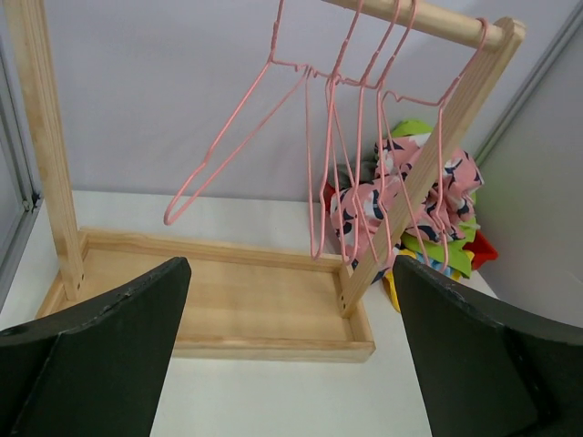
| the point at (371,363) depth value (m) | 0.697 |
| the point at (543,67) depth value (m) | 0.916 |
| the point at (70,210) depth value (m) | 0.523 |
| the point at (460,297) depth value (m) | 0.095 |
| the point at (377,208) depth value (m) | 0.814 |
